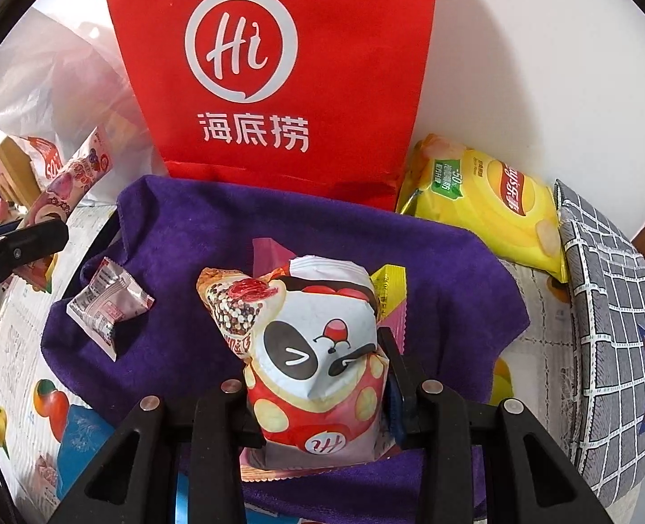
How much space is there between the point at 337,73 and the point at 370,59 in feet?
0.069

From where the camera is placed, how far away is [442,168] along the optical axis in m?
0.208

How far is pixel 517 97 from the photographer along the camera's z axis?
0.189 meters

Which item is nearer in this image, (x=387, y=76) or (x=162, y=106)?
(x=387, y=76)

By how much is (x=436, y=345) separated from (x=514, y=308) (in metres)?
0.067

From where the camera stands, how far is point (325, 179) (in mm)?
194

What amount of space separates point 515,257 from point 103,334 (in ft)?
1.143

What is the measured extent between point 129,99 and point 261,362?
11.94 inches

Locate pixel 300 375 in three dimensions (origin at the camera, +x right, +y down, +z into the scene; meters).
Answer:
(-0.006, 0.029, 0.066)

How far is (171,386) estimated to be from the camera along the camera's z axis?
0.527 ft

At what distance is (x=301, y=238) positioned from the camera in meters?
0.223

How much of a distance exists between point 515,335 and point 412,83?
0.589 ft

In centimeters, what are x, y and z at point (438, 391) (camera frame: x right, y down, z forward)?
(3.5, 3.9, 7.2)

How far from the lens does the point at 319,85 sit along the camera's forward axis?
0.445 ft

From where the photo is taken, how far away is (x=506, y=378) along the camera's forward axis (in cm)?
15.7

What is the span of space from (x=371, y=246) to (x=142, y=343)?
0.653 feet

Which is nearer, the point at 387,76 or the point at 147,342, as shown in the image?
the point at 387,76

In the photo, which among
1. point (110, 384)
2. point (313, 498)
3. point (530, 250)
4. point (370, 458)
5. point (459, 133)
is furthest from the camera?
point (459, 133)

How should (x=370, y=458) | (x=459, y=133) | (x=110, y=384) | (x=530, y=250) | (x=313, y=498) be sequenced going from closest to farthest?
(x=370, y=458) → (x=313, y=498) → (x=110, y=384) → (x=530, y=250) → (x=459, y=133)

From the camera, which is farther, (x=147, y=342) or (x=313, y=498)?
(x=147, y=342)

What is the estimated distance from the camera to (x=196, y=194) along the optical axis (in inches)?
9.00

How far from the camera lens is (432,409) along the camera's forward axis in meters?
0.068

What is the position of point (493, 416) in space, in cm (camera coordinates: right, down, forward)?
(5.2, 4.8, 6.3)
